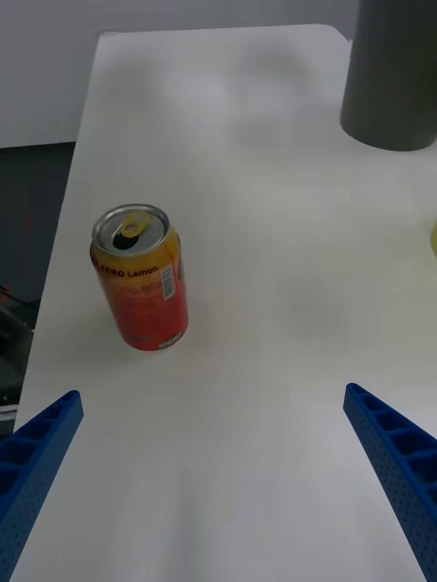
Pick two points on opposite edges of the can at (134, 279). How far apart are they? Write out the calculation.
True span ≈ 6.3 cm
Endpoints: (104, 291), (181, 261)
Span in the image = sqrt((181 - 104)^2 + (291 - 261)^2) = 83 px
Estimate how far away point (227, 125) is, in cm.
60.9
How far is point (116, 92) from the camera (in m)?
0.696
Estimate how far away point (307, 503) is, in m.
0.257
